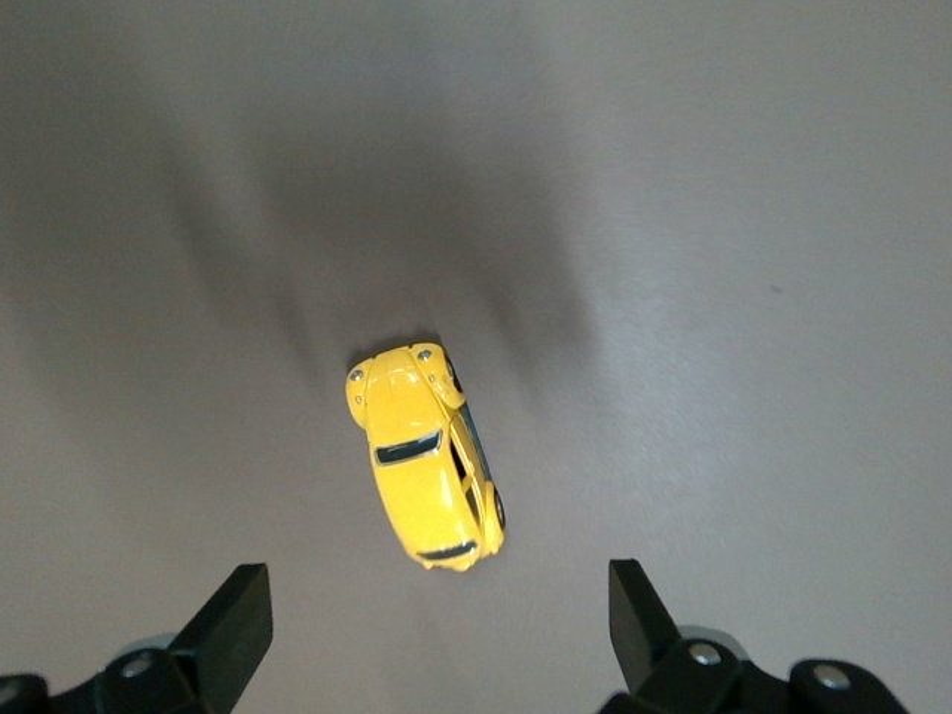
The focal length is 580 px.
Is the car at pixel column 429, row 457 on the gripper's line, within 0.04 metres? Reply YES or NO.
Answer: YES
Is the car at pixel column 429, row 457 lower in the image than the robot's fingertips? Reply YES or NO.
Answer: NO
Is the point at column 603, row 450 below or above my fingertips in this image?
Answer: above
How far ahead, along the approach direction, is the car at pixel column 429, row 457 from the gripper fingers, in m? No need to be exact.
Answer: 0.06 metres
